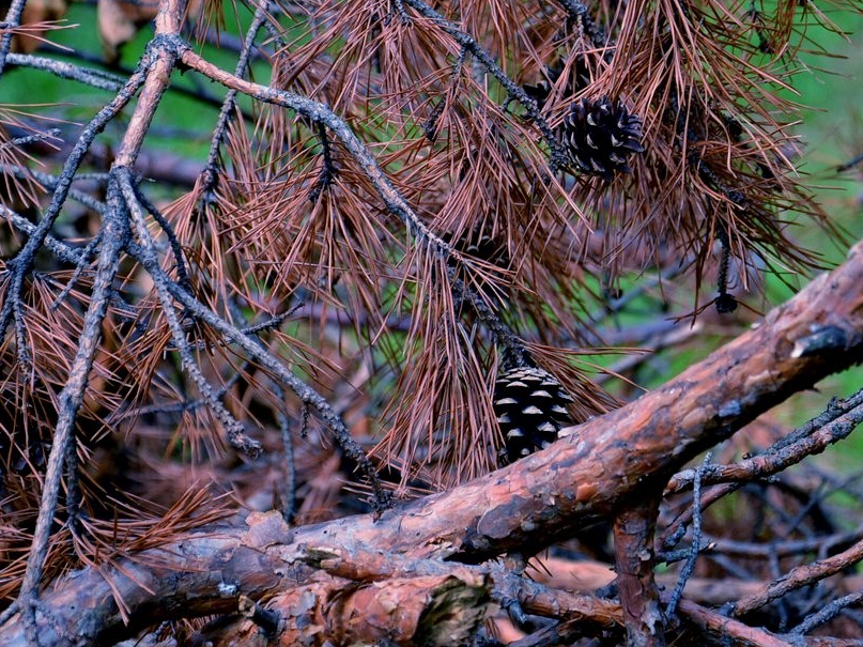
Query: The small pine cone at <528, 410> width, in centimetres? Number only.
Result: 4.1
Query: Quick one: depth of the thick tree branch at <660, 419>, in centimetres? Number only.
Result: 66.0
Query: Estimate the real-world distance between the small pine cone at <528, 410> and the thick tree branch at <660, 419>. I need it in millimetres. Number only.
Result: 111
